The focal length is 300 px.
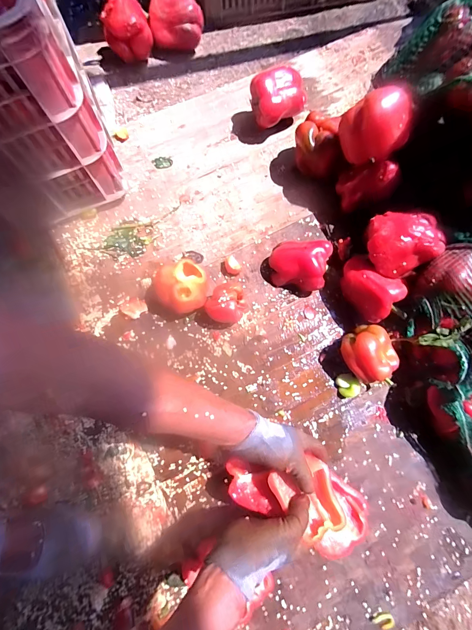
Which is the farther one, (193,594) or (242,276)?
(242,276)

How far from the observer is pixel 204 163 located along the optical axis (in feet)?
2.109

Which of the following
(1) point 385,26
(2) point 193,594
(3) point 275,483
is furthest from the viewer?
(1) point 385,26

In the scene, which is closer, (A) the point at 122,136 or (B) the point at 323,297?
(B) the point at 323,297

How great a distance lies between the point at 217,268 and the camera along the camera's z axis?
0.578 metres

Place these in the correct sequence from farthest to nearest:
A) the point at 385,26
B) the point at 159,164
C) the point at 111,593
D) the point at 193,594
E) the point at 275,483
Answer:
the point at 385,26
the point at 159,164
the point at 111,593
the point at 275,483
the point at 193,594

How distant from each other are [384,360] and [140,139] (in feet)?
2.179

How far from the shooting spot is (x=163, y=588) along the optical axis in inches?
17.96

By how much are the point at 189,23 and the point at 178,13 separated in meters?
0.029

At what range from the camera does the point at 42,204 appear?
0.546m

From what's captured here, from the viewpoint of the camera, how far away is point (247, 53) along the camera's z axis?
763 mm

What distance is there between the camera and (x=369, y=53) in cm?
74.0

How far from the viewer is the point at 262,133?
0.662 m

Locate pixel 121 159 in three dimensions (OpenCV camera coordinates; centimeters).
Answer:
(-24.4, -32.9, 63.9)

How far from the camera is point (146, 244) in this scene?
0.591 m

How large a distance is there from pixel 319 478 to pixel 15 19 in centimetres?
64.9

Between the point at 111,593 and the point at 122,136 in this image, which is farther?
the point at 122,136

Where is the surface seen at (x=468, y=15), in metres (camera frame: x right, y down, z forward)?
(0.320, -0.411, 0.414)

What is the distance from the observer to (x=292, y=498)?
40.3 centimetres

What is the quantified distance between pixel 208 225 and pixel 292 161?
9.54 inches

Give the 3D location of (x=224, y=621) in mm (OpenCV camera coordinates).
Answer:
(-11, 299, 294)

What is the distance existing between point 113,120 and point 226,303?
546mm

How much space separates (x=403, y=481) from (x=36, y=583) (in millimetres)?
590
